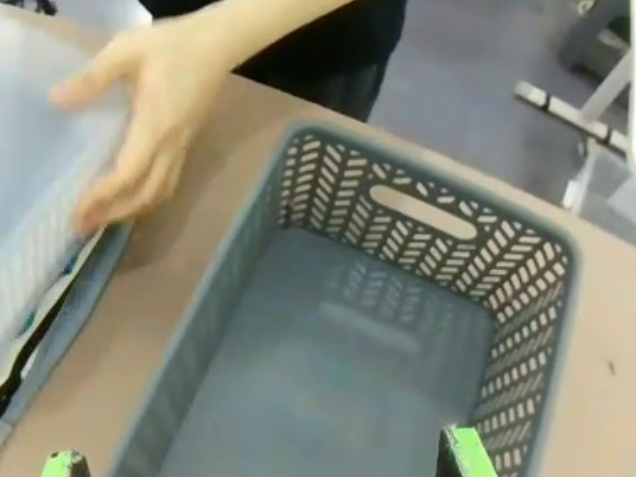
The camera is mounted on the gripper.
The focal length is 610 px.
What is the distance between the camera and the spot at pixel (432, 59), in centimetres? No need to be exact.
Around 194 cm

what's the real distance the spot at pixel (432, 59) to the spot at pixel (282, 181)
Give it in centimetres. No need to be exact.
Around 165 cm

Would you say the spot at pixel (383, 472) or the spot at pixel (324, 86) is farther from the camera?
The spot at pixel (324, 86)

